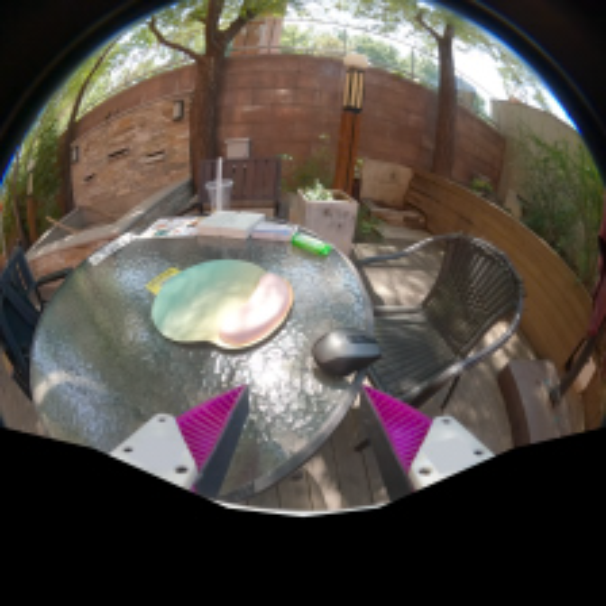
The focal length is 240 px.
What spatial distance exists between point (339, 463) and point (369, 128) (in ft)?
12.598

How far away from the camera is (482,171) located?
9.472 feet

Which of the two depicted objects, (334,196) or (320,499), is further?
(334,196)

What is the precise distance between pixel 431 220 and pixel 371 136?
5.049 ft

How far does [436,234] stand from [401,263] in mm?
1213

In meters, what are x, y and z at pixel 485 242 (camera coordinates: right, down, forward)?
(0.700, -0.231, 0.682)

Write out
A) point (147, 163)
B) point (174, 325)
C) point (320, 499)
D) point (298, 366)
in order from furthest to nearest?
point (147, 163)
point (320, 499)
point (174, 325)
point (298, 366)

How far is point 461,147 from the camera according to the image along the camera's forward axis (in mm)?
2642

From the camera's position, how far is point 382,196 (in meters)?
3.272

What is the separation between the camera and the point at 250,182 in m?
1.196

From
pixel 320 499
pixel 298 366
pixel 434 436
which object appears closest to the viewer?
pixel 434 436

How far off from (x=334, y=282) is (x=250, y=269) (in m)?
0.163

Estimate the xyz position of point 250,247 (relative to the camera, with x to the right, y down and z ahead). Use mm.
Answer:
(-122, -126, 527)

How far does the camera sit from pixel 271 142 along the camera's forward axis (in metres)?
2.780

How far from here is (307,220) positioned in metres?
1.740

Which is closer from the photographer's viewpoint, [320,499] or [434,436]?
[434,436]

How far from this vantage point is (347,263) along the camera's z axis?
0.499m

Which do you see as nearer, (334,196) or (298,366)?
(298,366)

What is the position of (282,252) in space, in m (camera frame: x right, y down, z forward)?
(-0.045, -0.109, 0.513)

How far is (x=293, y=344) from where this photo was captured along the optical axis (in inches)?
12.60

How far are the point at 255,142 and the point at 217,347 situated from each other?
11.236 feet

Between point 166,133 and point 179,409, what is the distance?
3.587 metres

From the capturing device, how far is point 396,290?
5.655 feet
